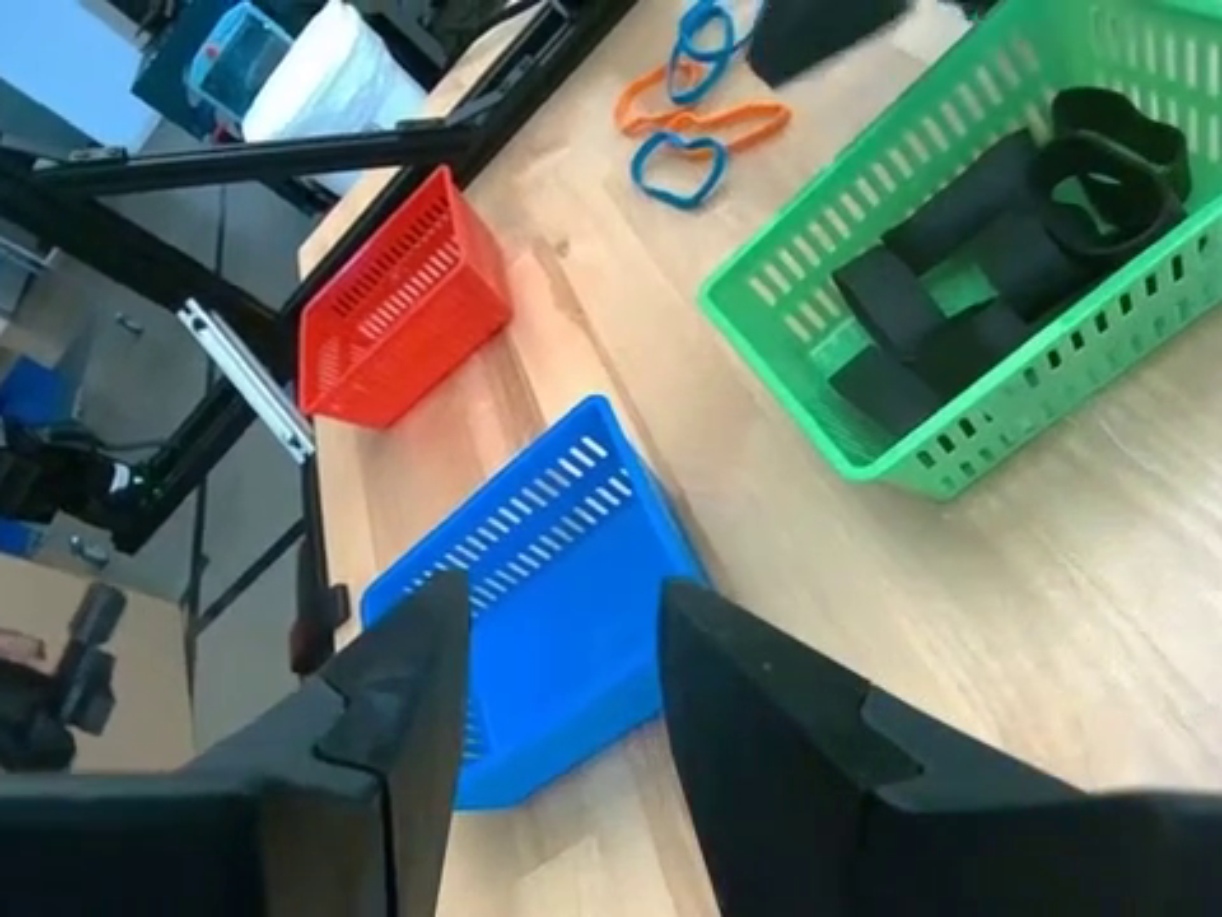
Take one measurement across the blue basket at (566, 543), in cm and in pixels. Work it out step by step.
Physical size ≈ 11.4 cm
Opposite edges: (468, 503), (616, 738)
Size in pixels = √((616 − 468)² + (738 − 503)²) = 278 px
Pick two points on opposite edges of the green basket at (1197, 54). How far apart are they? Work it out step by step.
Physical size ≈ 11.6 cm
Opposite edges: (932, 68), (1142, 357)
Size in pixels = √((1142 − 932)² + (357 − 68)²) = 357 px
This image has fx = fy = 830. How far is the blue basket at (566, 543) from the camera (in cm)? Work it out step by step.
Distance from the camera = focal length × physical size ÷ size in pixels = 830 × 11.4 ÷ 278 = 34.0 cm
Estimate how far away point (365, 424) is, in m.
0.542
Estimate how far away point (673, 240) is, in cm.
42.3
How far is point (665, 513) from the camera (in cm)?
29.4
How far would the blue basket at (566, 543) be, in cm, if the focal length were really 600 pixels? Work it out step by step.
Distance from the camera = focal length × physical size ÷ size in pixels = 600 × 11.4 ÷ 278 = 24.6 cm
